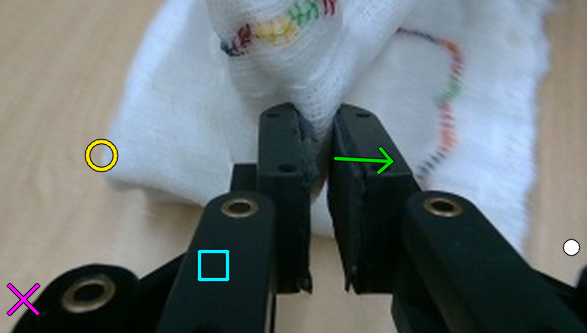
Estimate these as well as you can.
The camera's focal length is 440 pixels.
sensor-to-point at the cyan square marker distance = 6.1cm.
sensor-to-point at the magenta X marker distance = 14.1cm.
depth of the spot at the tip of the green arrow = 8.2cm.
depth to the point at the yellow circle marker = 16.6cm.
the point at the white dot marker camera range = 14.0cm.
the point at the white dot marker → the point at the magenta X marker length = 17.8cm.
